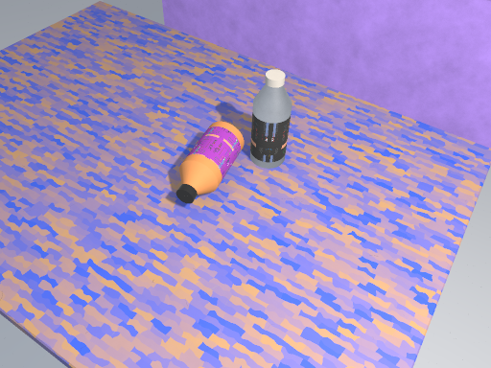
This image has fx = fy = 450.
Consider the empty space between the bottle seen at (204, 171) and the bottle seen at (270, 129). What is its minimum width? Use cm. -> 1.2
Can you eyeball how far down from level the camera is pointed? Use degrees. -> 47
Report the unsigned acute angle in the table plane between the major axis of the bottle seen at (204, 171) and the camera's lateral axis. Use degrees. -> 67
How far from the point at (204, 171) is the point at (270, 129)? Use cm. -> 12.7
